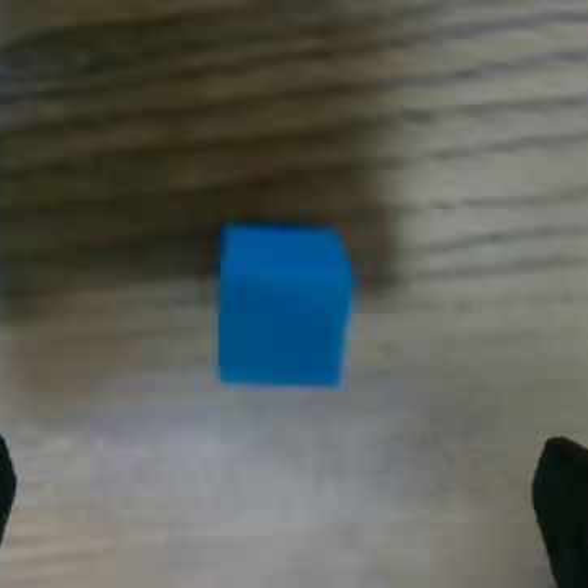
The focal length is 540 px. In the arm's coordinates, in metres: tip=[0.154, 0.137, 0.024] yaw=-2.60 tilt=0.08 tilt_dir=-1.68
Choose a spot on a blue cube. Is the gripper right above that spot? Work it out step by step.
Blue cube: pixel (285, 294)
Spot straight below the gripper: (266, 351)
Error right in the picture ≈ 0.003 m
Error up in the picture ≈ 0.028 m
Picture right, in the arm's axes = (cos(yaw), sin(yaw)) = (cos(-2.60), sin(-2.60)) = (-0.857, -0.516)
Picture up, in the arm's axes = (-sin(yaw), cos(yaw)) = (0.516, -0.857)
Move = error right · picture right + error up · picture up = 0.003 · (-0.857, -0.516) + 0.028 · (0.516, -0.857) = (0.012, -0.026) m
New position = tip + move = (0.154, 0.137) + (0.012, -0.026) = (0.166, 0.111) m
Distance to move = √(0.012² + (-0.026)²) = 0.029 m
Lined up (within 0.02 m)? 0.029 ≥ 0.02, so no
